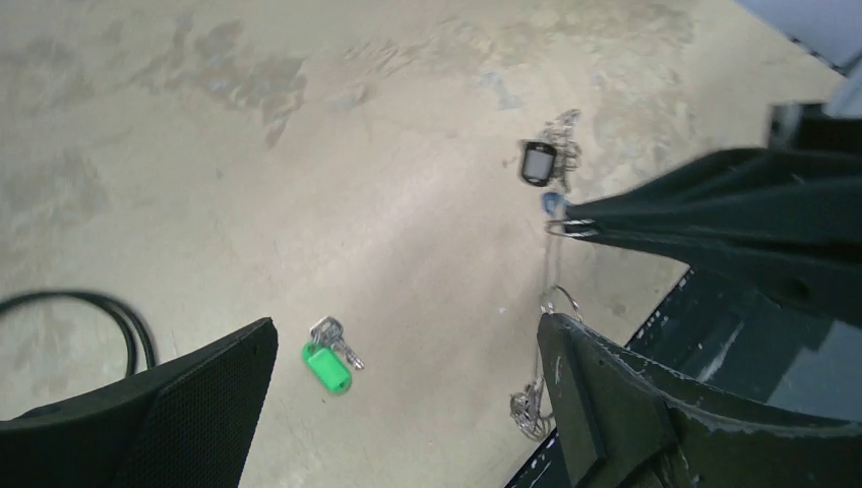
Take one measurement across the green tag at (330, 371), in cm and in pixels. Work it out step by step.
Real size ~ 5.0 cm
Edge pixels: (307, 343), (346, 390)
Size in the image = sqrt((346 - 307)**2 + (390 - 343)**2) = 61 px
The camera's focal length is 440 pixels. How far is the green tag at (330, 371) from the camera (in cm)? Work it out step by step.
Distance = focal length * real size / size in the image = 440 * 5.0 / 61 = 36.1 cm
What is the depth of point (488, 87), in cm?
47.4
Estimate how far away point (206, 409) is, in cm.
9.4
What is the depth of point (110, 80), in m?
0.438
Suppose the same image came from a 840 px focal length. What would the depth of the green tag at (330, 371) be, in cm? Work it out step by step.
Distance = focal length * real size / size in the image = 840 * 5.0 / 61 = 68.9 cm
